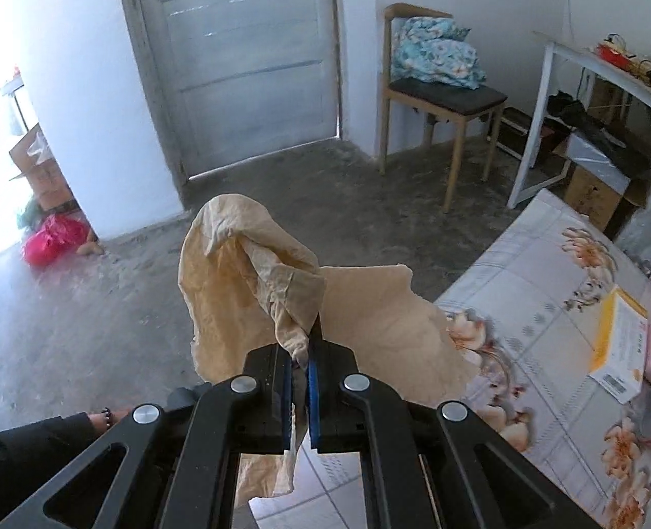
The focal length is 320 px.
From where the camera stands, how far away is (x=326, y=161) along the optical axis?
55.71 inches

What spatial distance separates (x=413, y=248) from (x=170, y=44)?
1210mm

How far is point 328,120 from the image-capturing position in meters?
1.491

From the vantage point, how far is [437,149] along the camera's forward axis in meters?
1.486

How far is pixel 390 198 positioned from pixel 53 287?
1434 millimetres

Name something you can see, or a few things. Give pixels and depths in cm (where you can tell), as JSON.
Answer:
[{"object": "crumpled beige paper", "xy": [239, 287], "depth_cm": 11.9}, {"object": "white desk", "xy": [606, 71]}, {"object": "grey door", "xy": [239, 36], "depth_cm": 101.6}, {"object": "floral cloth", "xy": [531, 297], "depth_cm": 32.2}, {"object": "wooden chair", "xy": [444, 102], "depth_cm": 89.3}]

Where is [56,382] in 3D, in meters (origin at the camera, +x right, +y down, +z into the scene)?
(-0.832, 0.396, 0.675)

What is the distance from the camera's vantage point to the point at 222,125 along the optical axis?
126.5cm

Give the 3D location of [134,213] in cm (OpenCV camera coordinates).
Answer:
(-75.6, -19.6, 108.2)

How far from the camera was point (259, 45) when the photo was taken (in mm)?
1081

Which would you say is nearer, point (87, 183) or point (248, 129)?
point (87, 183)

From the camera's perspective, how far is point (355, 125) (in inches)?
56.25

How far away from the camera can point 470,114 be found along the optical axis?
86.3 centimetres

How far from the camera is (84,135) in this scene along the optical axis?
78.1cm

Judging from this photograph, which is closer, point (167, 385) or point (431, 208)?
point (167, 385)

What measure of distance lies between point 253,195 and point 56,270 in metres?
0.940

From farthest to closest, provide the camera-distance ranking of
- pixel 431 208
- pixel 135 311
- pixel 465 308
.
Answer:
pixel 431 208
pixel 135 311
pixel 465 308

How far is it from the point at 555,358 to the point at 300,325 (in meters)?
0.320
